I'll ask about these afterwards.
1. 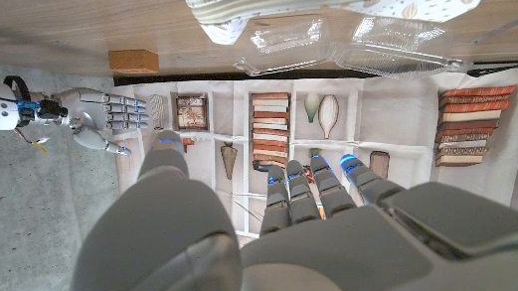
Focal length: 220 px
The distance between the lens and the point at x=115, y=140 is 0.933 metres.
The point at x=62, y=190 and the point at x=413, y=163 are 1.303 metres apart.
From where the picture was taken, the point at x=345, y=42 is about 0.384 metres away.
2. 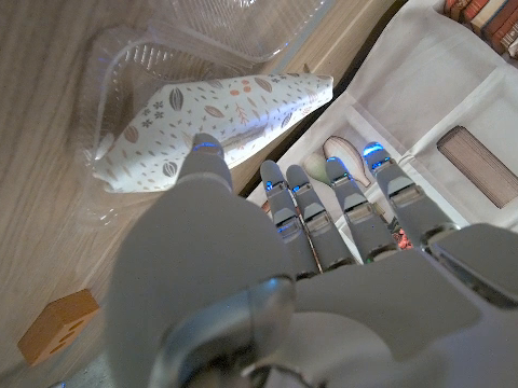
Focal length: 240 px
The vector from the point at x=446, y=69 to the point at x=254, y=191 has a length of 0.424 metres.
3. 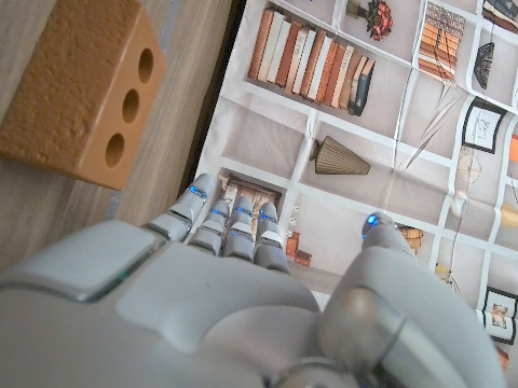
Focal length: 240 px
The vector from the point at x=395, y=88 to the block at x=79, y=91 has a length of 0.572 metres.
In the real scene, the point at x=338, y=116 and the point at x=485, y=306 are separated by 0.529 metres, point to point.
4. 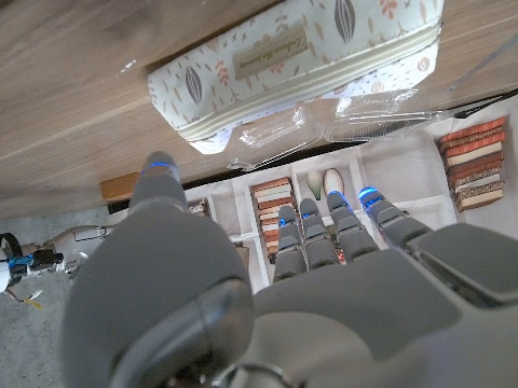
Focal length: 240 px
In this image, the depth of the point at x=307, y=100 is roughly 0.157 metres.
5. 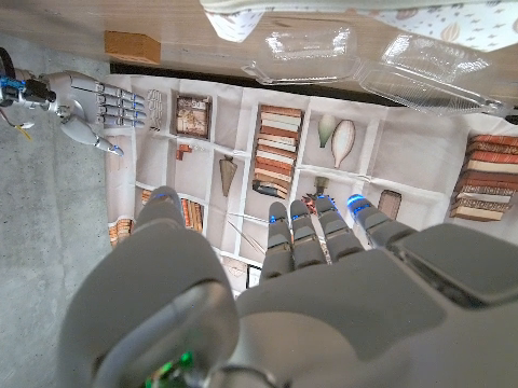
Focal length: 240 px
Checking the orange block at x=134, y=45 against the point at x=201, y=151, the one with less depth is the orange block at x=134, y=45.
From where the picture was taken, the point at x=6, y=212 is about 0.804 metres away.
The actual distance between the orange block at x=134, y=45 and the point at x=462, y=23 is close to 0.533 metres.
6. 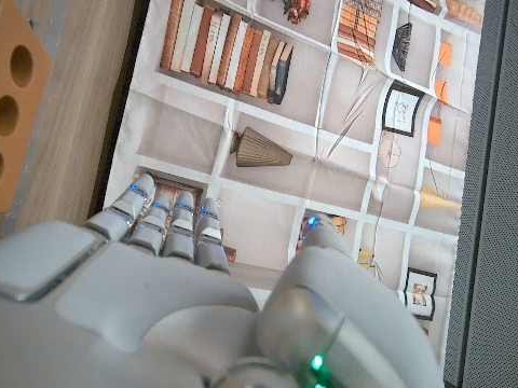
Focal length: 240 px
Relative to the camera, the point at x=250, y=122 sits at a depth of 0.490 metres.
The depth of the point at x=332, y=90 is 0.566 metres.
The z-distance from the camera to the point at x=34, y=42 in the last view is 0.124 metres.
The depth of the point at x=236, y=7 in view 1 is 0.153 metres.
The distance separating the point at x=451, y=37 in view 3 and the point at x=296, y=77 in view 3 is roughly 0.406 metres.
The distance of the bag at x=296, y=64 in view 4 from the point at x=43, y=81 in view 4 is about 0.181 metres.
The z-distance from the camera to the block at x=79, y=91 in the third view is 0.138 metres.
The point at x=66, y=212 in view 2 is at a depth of 0.254 metres.
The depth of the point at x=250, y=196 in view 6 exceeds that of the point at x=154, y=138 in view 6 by 0.083 metres.
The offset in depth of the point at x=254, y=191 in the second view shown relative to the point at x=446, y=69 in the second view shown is 0.178 metres.
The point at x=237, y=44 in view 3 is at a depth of 0.482 metres.
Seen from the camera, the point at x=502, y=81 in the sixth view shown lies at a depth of 1.313 metres.
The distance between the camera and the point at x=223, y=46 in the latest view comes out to 0.470 metres.
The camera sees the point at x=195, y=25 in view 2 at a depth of 0.197 metres.
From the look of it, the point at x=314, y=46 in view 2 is 0.344 metres from the camera.
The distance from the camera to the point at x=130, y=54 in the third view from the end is 0.171 metres.
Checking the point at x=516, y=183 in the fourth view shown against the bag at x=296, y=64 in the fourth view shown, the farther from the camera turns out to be the point at x=516, y=183 in the fourth view shown.
